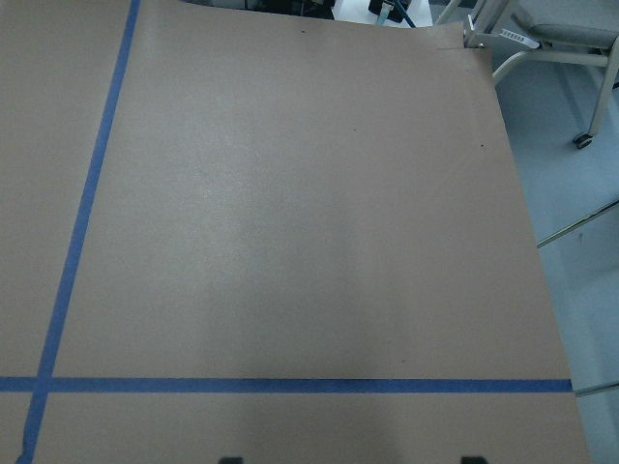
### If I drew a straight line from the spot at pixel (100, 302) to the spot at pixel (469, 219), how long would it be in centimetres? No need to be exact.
approximately 32 cm

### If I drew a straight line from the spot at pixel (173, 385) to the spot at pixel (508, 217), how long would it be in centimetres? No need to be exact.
approximately 33 cm

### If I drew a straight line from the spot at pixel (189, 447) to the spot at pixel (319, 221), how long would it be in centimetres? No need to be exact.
approximately 20 cm

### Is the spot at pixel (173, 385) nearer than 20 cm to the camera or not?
no

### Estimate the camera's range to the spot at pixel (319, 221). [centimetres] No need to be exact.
approximately 39 cm

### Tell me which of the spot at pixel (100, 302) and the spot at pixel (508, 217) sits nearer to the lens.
the spot at pixel (100, 302)

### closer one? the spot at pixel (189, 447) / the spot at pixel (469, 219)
the spot at pixel (189, 447)

